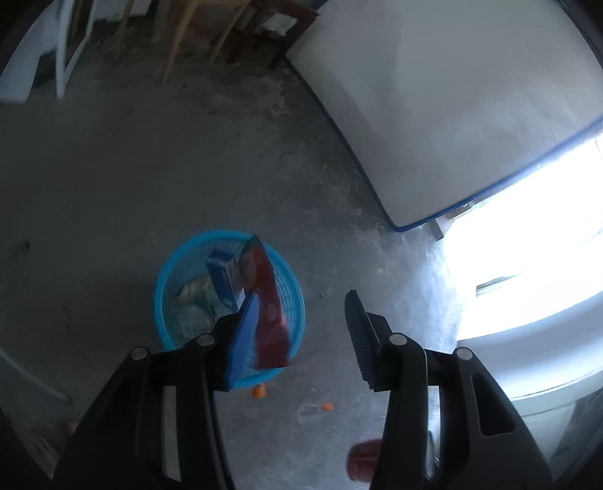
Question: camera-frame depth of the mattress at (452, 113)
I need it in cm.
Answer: It's roughly 76.3 cm from the lens.

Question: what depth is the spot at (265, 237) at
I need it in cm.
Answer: Looks like 67.7 cm.

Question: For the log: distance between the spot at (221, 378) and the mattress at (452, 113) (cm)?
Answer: Looks like 116.2 cm.

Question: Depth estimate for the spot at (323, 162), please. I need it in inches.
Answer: Close to 38.9 in.

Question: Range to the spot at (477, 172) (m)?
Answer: Its depth is about 0.782 m.

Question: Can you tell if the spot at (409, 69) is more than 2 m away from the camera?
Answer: No

